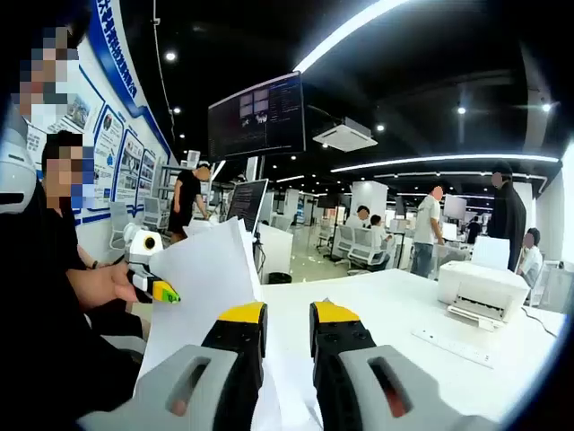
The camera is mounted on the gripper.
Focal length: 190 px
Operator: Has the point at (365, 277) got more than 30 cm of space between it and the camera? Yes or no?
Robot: Yes
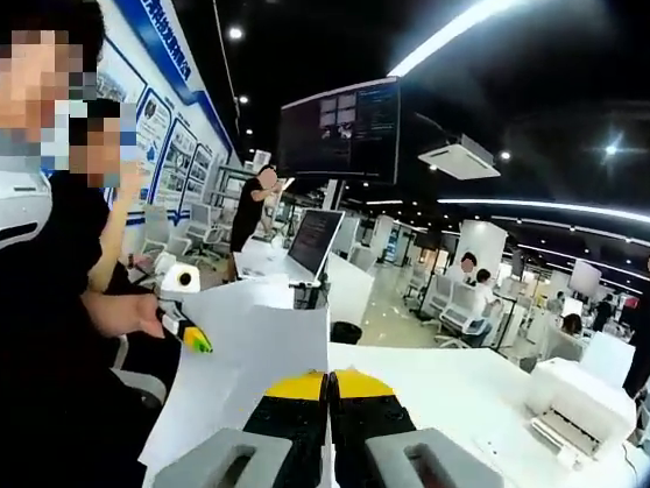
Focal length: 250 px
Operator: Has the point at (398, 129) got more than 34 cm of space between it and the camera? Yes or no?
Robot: Yes
